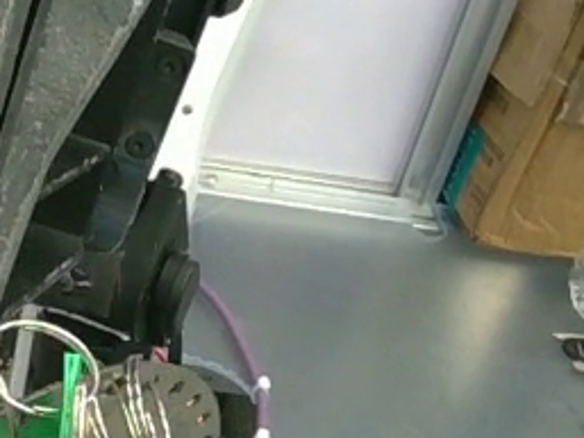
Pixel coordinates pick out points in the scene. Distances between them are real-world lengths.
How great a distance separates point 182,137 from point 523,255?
40.7cm

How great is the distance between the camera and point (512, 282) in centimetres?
76.7

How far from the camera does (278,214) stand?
2.549 feet

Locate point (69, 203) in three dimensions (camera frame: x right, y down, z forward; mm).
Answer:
(-48, -4, 208)

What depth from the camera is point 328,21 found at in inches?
30.17

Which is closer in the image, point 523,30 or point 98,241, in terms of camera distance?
point 98,241

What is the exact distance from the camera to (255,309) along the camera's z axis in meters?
0.66

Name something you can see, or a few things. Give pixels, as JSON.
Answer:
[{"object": "green key", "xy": [67, 396]}]

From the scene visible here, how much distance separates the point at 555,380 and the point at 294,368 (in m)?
0.18

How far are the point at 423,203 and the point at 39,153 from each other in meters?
0.69

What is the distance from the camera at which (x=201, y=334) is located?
24.41 inches

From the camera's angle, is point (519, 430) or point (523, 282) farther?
point (523, 282)

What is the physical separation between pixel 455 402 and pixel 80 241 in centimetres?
45.6

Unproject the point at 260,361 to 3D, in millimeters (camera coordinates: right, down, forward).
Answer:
(-21, 89, 616)

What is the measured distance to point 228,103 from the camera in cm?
79.1

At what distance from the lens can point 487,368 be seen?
0.67 m

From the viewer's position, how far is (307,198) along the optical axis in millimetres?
800

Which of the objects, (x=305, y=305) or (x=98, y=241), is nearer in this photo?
(x=98, y=241)
